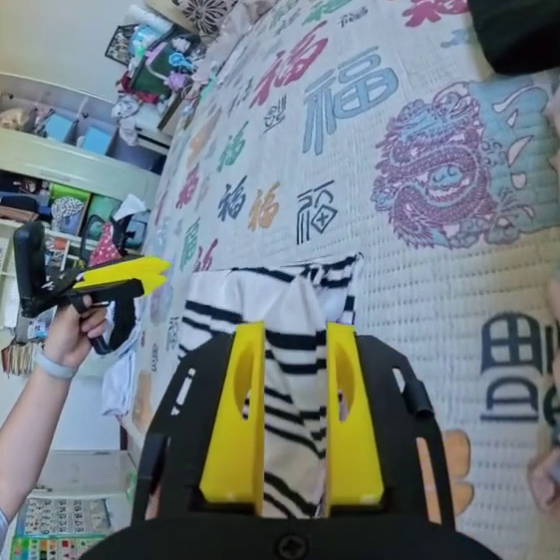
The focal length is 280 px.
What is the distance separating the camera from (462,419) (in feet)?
0.405

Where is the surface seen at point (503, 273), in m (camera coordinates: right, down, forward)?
(0.128, -0.009, 0.131)

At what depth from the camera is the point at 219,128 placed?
598 mm

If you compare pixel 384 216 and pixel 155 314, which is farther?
pixel 155 314

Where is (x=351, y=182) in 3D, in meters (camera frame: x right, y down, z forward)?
(0.061, -0.087, 0.238)

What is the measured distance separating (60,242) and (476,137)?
8.633ft

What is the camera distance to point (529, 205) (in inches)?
4.97

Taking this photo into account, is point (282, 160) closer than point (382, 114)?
No

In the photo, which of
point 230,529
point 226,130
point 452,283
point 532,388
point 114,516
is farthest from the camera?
point 114,516

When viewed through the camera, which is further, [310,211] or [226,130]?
[226,130]

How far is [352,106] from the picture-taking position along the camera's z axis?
266mm

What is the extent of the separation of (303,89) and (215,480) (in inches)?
17.35

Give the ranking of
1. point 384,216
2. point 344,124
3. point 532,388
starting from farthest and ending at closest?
1. point 344,124
2. point 384,216
3. point 532,388

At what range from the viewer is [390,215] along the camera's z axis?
19.9cm

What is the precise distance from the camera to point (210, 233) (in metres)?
0.447

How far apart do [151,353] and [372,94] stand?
62.6 centimetres

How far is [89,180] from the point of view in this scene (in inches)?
82.66

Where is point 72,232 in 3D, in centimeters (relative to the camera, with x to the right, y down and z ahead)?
(-172.7, -46.3, 199.6)

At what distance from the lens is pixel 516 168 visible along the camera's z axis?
0.445ft

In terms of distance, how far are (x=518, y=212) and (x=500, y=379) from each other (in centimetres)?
10.0

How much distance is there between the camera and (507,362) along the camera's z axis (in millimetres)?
117

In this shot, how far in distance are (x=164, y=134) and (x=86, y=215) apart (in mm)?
1024
